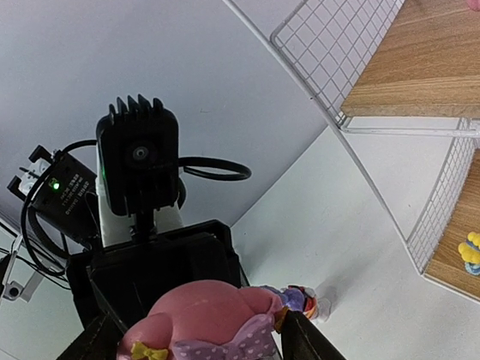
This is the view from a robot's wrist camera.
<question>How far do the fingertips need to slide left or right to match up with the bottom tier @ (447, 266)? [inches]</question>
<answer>10.9 in right</answer>
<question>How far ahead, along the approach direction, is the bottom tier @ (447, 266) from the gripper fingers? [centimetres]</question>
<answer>10.7 cm</answer>
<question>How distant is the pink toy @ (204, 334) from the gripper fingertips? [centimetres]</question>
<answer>2.6 cm</answer>
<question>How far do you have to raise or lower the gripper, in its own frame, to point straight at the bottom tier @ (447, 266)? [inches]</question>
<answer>4.0 in down</answer>
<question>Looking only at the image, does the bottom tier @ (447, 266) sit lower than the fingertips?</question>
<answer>no</answer>
